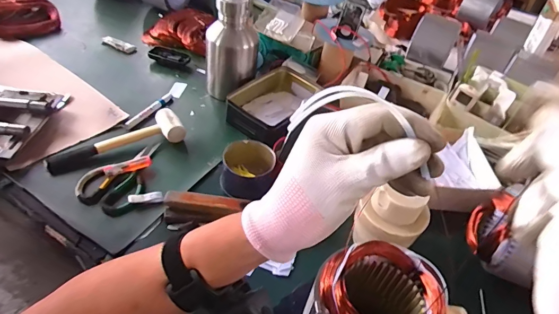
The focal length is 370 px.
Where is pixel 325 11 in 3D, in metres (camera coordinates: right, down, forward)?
(0.142, -0.449, 1.145)

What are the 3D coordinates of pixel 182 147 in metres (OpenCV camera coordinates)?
(-0.206, -0.021, 0.785)

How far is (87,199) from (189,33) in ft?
1.985

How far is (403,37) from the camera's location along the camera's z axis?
1288 millimetres

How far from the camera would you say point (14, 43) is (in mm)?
971

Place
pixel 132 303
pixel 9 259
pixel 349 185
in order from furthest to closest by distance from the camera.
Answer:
1. pixel 9 259
2. pixel 132 303
3. pixel 349 185

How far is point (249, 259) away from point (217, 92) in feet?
2.309

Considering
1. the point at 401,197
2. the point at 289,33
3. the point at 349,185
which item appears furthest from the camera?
the point at 289,33

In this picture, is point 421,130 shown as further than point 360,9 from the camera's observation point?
No

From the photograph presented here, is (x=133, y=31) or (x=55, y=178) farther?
(x=133, y=31)

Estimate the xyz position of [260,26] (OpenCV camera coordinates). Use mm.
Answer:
(-56, -375, 1068)

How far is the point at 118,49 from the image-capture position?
1.033m

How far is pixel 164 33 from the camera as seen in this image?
42.94 inches

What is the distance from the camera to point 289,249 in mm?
273

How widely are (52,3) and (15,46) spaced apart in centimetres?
21.5

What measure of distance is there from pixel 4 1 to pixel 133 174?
755mm

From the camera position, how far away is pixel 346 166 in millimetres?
251

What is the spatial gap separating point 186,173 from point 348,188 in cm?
54.5

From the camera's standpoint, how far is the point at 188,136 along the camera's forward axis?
820mm

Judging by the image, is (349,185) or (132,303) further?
(132,303)

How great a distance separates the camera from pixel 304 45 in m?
1.060

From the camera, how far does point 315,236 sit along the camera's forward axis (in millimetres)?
264

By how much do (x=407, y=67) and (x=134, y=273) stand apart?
0.946m
